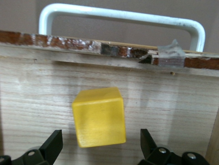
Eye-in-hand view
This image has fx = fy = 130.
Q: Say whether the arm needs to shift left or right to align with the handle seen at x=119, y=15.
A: Pretty sure it's right.
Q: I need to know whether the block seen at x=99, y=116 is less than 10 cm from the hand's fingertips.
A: Yes
